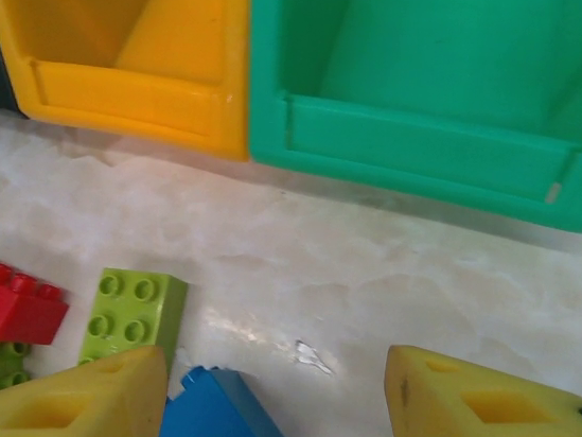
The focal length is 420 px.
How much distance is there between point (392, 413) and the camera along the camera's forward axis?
92 mm

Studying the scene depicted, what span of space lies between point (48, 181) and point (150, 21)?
0.11 meters

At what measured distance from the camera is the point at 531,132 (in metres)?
0.17

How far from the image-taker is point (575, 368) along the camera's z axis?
14.8 cm

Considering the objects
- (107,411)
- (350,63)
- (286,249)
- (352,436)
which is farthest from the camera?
(350,63)

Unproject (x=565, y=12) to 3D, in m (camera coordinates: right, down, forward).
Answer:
(0.120, -0.090, 0.183)

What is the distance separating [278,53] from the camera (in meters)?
0.14

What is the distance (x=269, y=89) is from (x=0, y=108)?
151mm

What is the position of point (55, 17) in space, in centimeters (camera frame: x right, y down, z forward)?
(-11.1, -9.5, 18.9)

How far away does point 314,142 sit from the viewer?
0.495ft

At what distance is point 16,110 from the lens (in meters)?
0.20

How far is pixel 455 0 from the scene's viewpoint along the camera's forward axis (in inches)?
8.02

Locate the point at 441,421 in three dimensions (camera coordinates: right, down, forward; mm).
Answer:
(24, 32, 67)

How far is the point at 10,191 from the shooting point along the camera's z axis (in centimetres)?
21.9

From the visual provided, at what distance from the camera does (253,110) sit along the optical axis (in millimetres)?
151

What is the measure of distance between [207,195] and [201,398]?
9.3 centimetres

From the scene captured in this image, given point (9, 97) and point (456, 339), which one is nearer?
point (456, 339)

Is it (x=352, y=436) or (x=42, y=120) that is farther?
(x=42, y=120)

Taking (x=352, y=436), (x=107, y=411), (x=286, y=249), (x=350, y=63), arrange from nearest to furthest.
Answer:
(x=107, y=411)
(x=352, y=436)
(x=286, y=249)
(x=350, y=63)

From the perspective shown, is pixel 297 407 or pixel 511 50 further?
pixel 511 50

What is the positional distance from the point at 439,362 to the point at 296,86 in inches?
4.55

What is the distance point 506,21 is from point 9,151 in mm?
269

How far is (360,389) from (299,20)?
0.451 feet
